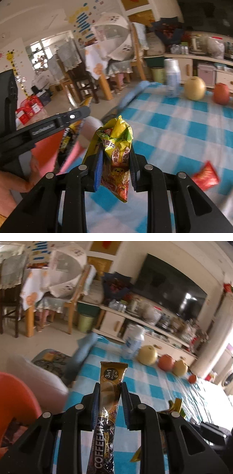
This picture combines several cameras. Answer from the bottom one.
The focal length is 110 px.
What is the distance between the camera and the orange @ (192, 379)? around 470mm
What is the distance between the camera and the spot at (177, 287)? around 1234mm
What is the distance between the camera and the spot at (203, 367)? around 1505mm
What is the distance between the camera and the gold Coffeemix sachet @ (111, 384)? around 114mm
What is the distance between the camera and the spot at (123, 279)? around 1223mm
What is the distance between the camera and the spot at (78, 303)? around 1288mm
